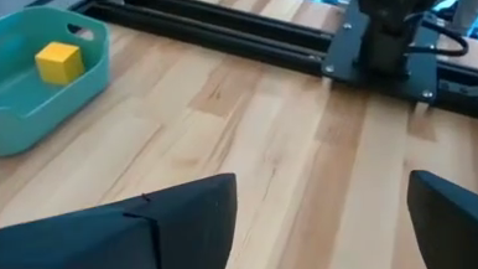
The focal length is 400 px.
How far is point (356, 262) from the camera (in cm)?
29.7
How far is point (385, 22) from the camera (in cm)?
40.3
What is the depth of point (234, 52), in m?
0.480
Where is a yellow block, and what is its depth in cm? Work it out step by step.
Pixel: (60, 60)
Edges: (37, 68), (80, 59)
Apparent span = √((80 - 37)² + (68 - 59)²) = 44 px
Physical span ≈ 4.1 cm
Depth = focal length · physical span / apparent span = 400 · 4.1 / 44 = 37.3 cm
